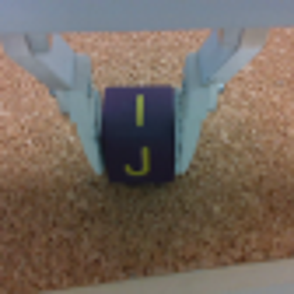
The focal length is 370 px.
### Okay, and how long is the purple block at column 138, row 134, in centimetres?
Approximately 4.9 centimetres

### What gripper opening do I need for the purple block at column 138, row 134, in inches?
Approximately 1.3 inches

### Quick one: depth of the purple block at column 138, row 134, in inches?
Approximately 6.7 inches

